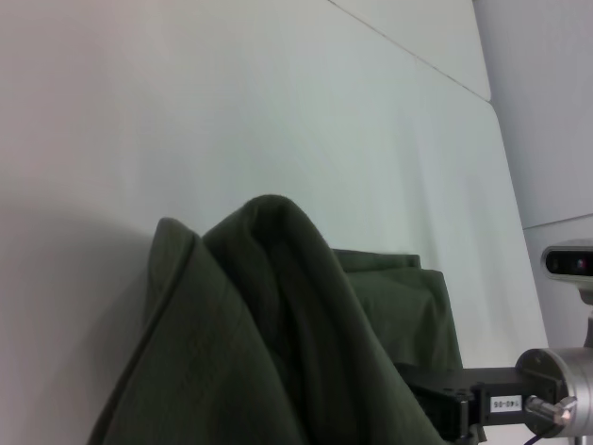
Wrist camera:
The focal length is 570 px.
The distance between the lens and the point at column 95, row 201 is 284 millimetres.
The distance from the camera to the point at column 573, row 418 comes out to 378 millimetres.
The point at column 419, row 87 is at a depth of 666 millimetres.
In this image, the depth of the point at column 355, row 23 is roughly 571 millimetres.
The depth at the point at column 420, row 308 is 511 millimetres.
In this image, the depth of the point at column 493, row 52 is roughly 927 millimetres.
The point at column 464, row 22 has a depth from the camera of 872 millimetres.
The point at column 493, row 52 lies at a distance from the point at column 355, row 23 of about 444 millimetres.
